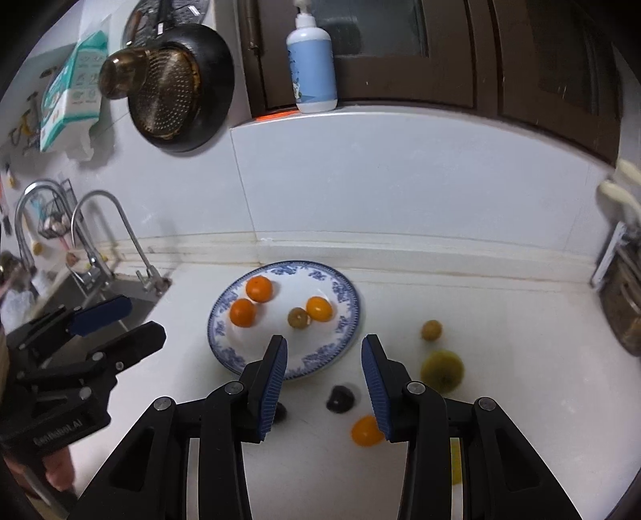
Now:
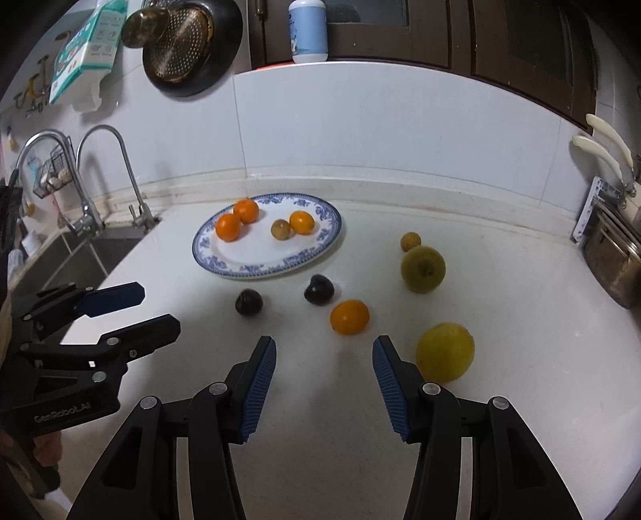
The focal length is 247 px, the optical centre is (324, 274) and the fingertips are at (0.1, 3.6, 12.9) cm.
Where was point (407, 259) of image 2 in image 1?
[427, 368]
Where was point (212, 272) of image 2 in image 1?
[232, 371]
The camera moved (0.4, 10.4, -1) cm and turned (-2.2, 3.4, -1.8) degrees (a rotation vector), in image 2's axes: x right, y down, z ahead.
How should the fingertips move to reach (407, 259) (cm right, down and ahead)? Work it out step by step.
Same point in image 1: (427, 368)
Lens distortion: too large to triangulate
Depth by eye: about 24.0 cm
Right of the camera: about 8.4 cm
Down from the camera: about -1.6 cm
From the fingertips = (right, down, depth) - fingertips = (8.4, -1.6, 24.0) - (0.1, 3.6, 12.9) = (8.3, -5.2, 11.1) cm
Would closing now pinch that exact spot? no
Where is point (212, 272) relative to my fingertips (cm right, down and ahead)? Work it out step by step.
Same point in image 1: (232, 371)
Lens distortion: too large to triangulate
Depth by eye: about 26.7 cm
Right of the camera: about -13.0 cm
Down from the camera: about -0.3 cm
From the fingertips = (right, down, depth) - fingertips = (-13.0, -0.3, 26.7) - (0.1, 3.6, 12.9) = (-13.1, -3.9, 13.8) cm
Would closing now pinch that exact spot? no
